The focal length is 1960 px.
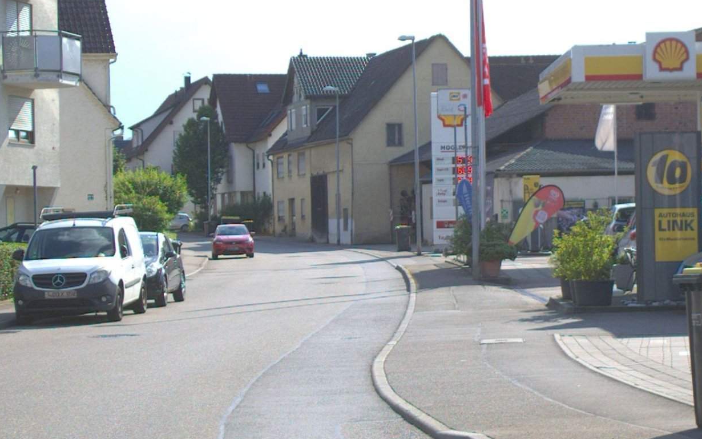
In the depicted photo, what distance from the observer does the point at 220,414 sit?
49.7 feet

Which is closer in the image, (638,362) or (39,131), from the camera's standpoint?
(638,362)

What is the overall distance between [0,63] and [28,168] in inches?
131

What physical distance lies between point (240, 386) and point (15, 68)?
38.5 metres

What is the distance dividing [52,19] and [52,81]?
2.22 m

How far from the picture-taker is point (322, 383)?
716 inches

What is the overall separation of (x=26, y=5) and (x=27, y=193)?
19.2 feet

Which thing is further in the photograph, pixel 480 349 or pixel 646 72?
pixel 646 72

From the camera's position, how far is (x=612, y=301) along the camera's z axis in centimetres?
2916

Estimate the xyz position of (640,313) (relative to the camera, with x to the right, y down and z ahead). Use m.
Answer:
(4.03, 1.30, 27.30)

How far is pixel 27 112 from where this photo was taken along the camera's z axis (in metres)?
55.8

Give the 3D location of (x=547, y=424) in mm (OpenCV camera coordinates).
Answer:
(1362, 1413, 13589)

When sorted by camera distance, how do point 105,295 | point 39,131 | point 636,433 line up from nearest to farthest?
1. point 636,433
2. point 105,295
3. point 39,131

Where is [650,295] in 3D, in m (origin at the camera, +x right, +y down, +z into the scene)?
(4.58, 1.16, 30.04)

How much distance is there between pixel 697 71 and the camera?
47.8 metres

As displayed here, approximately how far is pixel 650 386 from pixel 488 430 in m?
3.02

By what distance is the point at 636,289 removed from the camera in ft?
104

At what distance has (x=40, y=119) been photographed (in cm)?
5683

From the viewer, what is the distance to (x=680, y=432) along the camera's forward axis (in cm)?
1244

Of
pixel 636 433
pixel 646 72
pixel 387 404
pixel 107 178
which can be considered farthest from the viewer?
pixel 107 178

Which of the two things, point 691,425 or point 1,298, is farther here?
point 1,298

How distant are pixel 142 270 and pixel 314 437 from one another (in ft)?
65.0

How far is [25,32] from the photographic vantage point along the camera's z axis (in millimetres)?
55730
